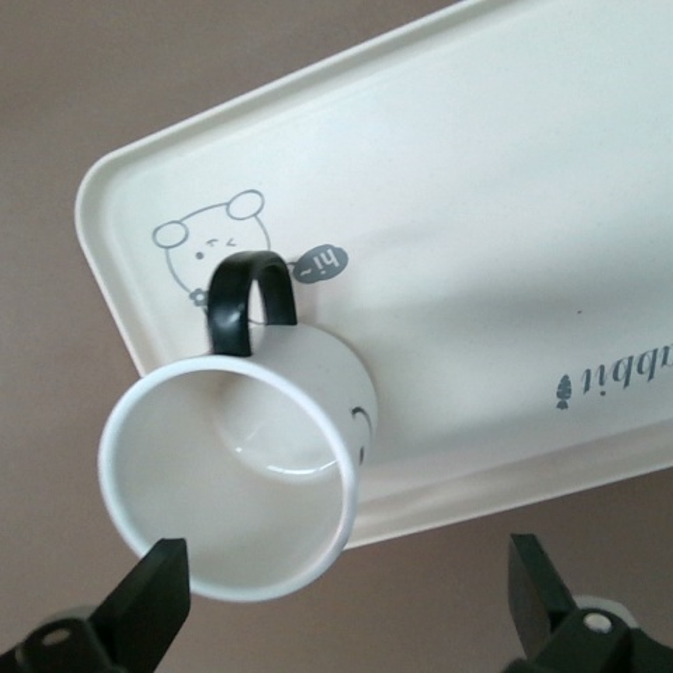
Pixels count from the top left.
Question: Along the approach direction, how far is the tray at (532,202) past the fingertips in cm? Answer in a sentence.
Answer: Projected onto the approach axis, the distance from the fingertips to the tray comes to 8.9 cm.

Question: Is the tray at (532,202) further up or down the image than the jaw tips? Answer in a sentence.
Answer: In the image, the tray at (532,202) appears further up.

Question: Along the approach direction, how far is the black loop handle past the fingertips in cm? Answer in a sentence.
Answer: Projected onto the approach axis, the distance from the fingertips to the black loop handle comes to 3.9 cm.

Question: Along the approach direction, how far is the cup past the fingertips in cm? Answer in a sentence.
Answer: Projected onto the approach axis, the distance from the fingertips to the cup comes to 11.8 cm.

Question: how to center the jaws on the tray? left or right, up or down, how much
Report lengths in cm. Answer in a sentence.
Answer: Depth aside, aligning with the tray needs a move of 7.6 cm to the right and 11.8 cm up.

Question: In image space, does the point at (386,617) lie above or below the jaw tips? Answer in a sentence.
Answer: In the image, the point at (386,617) is below the jaw tips.

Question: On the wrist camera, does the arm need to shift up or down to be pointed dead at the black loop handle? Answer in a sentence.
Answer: For the jaws to point directly at the black loop handle, the camera frame direction is up.

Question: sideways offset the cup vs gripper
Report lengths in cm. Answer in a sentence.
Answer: The left/right displacement of the cup relative to the tool tip is 6.9 cm to the left.

